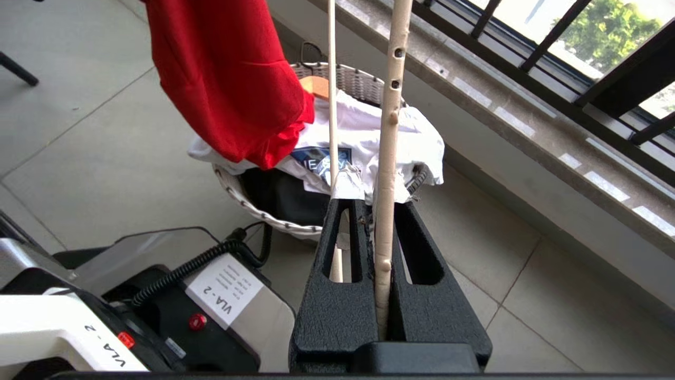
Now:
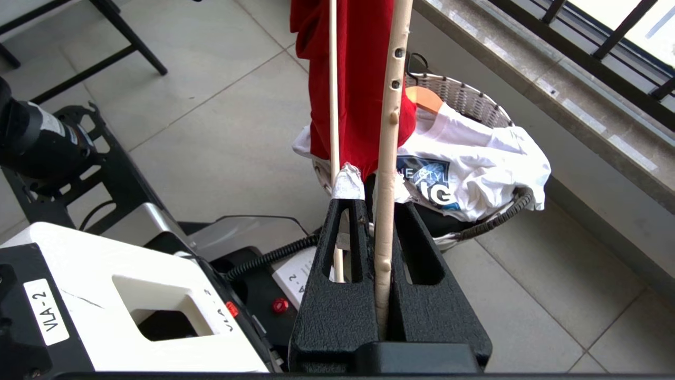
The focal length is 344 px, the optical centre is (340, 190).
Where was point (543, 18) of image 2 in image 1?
[425, 2]
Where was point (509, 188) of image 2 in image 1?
[409, 166]
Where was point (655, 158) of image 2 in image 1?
[531, 123]
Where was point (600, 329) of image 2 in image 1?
[510, 283]
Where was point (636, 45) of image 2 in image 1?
[504, 23]
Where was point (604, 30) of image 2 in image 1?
[477, 10]
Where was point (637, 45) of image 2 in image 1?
[505, 23]
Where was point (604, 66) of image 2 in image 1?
[481, 44]
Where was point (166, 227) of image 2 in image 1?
[31, 262]
